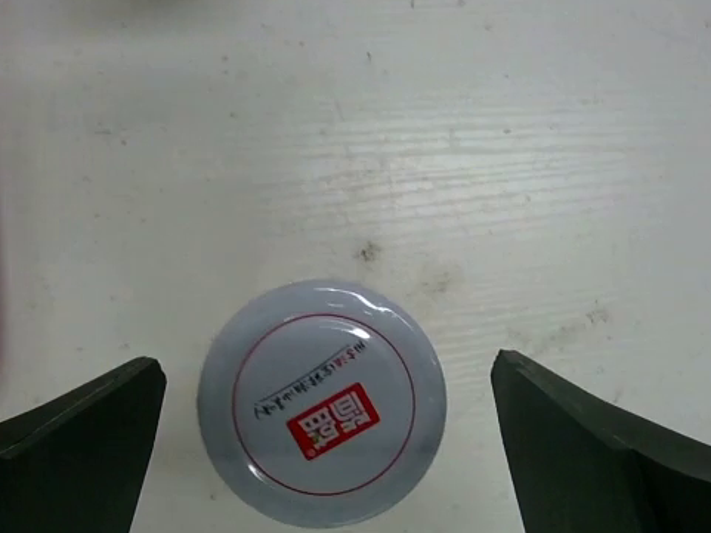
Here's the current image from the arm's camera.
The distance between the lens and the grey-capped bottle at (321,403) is 0.139 metres.
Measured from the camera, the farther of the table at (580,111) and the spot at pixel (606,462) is the table at (580,111).
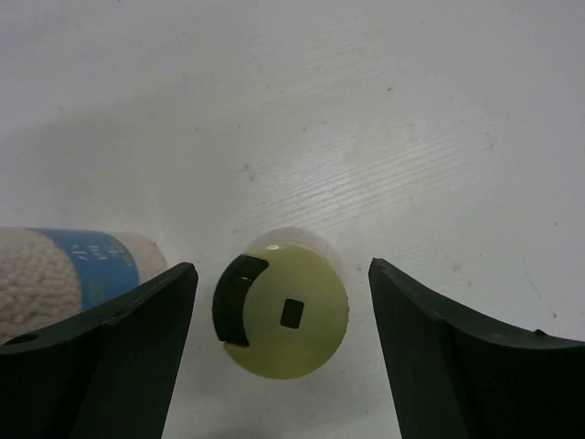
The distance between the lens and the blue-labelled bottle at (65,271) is 0.135 metres.
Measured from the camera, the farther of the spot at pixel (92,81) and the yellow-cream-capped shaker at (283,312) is the spot at pixel (92,81).
